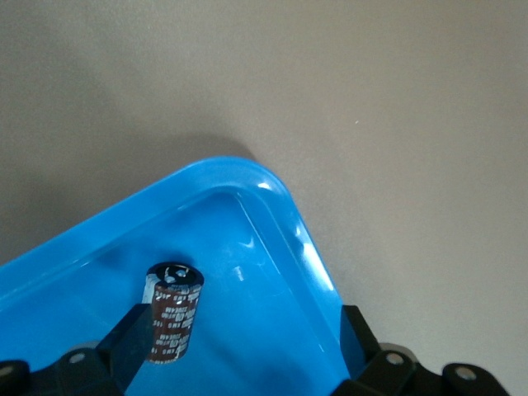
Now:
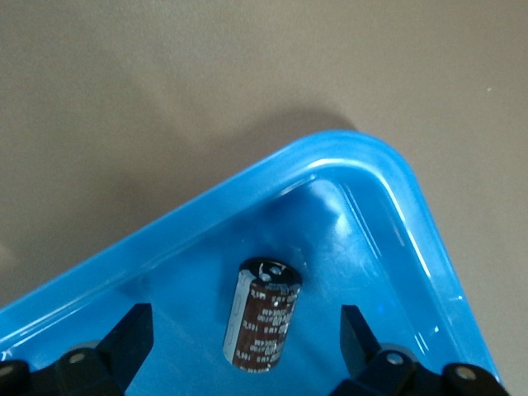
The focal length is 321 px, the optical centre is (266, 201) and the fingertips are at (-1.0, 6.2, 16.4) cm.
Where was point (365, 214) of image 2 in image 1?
[262, 228]
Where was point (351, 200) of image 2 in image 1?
[249, 215]
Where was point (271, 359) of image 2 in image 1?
[176, 350]
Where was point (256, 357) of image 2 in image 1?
[163, 350]
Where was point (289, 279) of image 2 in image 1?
[192, 280]
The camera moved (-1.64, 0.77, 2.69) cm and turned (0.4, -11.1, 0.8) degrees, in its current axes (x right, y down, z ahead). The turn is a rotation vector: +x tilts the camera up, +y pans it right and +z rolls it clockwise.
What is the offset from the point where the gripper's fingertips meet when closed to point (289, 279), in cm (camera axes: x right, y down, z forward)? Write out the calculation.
In image 1: (192, 280)
Lens distortion: small
Without the rotation = (192, 280) rotated by (-0.4, 11.1, -0.8) degrees = (256, 281)
Disparity in x = 256 − 289 = -33 px
Pixels from centre = 256 − 266 = -10 px
Depth = (focal length × move right − pixels from centre × move ahead) / disparity = (321 × (-1.64) − (-10) × 2.69) / (-33) = (-526.44 − (-26.9)) / (-33) = -499.54 / (-33) = 15.1 cm
Right of the camera = (x − centre x) × depth / focal length = (289 − 266) × 15.1 / 321 = 1.1 cm
Down from the camera = (y − centre y) × depth / focal length = (279 − 201) × 15.1 / 321 = 3.7 cm
Offset = (right, down, depth) − fingertips = (1.1, 3.7, 15.1) − (-1.0, 6.2, 16.4) = (2.1, -2.5, -1.3) cm
Between the fingers? no
